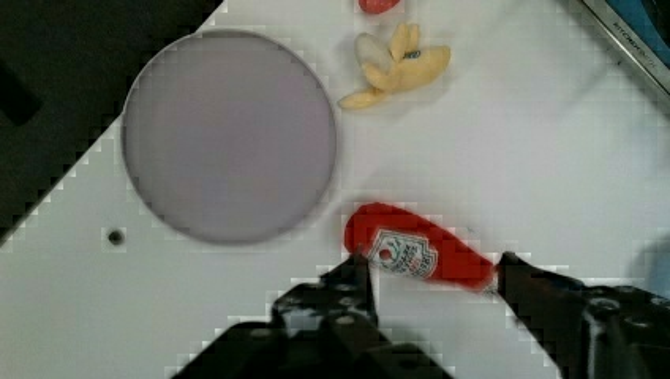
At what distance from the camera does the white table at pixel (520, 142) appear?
23.2 inches
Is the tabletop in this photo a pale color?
Yes, it is.
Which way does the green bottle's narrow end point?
The bottle is red, not green, and its narrow end points to the right.
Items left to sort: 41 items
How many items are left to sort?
41 items
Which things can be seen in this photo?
A bottle, a round grey disc, a peeled banana, a small red object, a blue object at the corner, a black gripper and a table
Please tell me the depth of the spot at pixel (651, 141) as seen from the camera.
23.7 inches
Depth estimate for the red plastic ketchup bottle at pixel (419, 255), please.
21.7 inches
